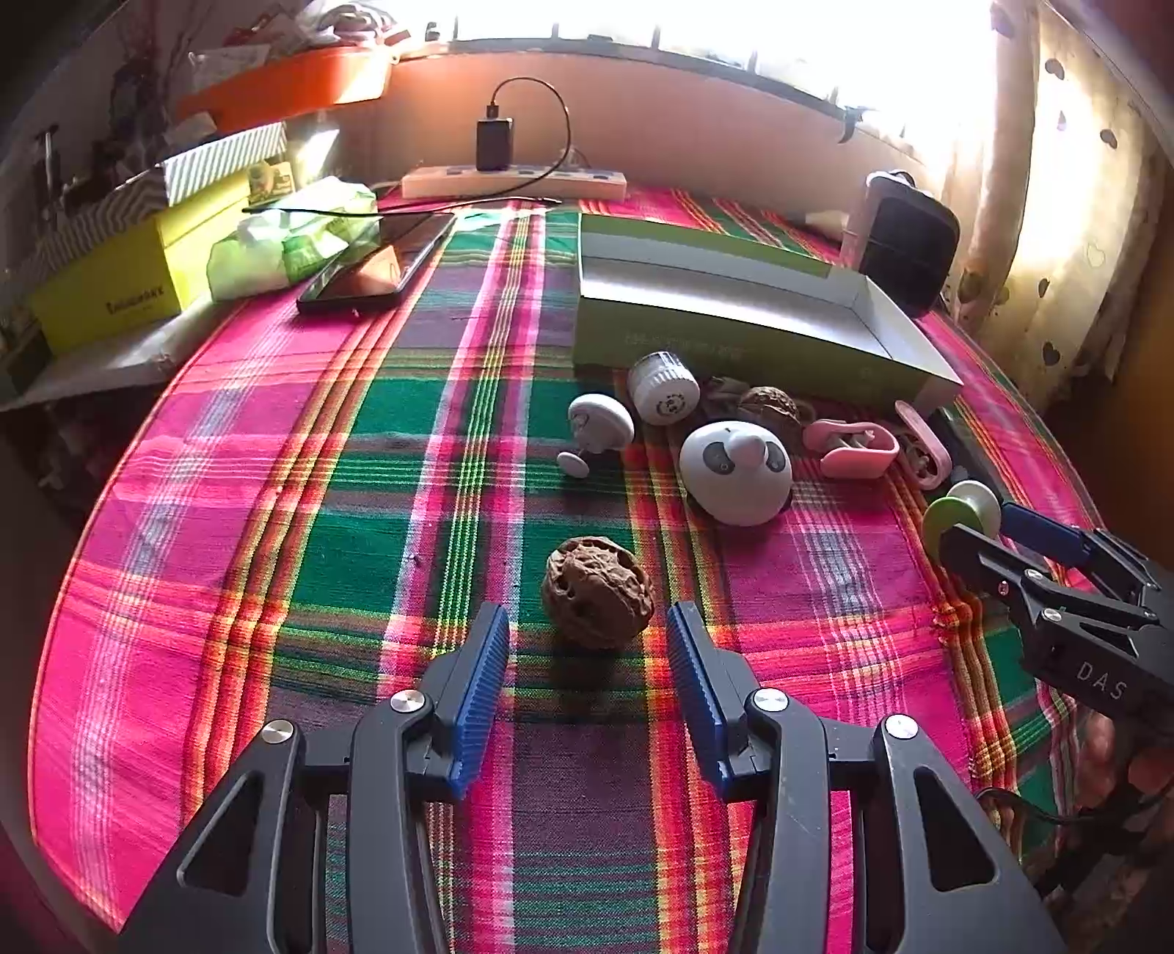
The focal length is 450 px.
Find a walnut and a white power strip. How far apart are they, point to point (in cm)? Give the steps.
Walnut: at (596, 597), depth ≈ 11.1 cm
White power strip: at (430, 180), depth ≈ 38.7 cm
Gap in the image plane ≈ 41.5 cm
Depth gap = 38.7 − 11.1 = 27.6 cm
Straight-line distance = √(gap in the image plane² + depth gap²) = √(41.5² + 27.6²) = 49.8 cm
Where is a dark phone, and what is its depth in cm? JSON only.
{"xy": [365, 276], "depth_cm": 23.9}
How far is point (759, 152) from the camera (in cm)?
47.2
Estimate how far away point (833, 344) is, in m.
0.189
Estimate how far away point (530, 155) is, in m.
0.490
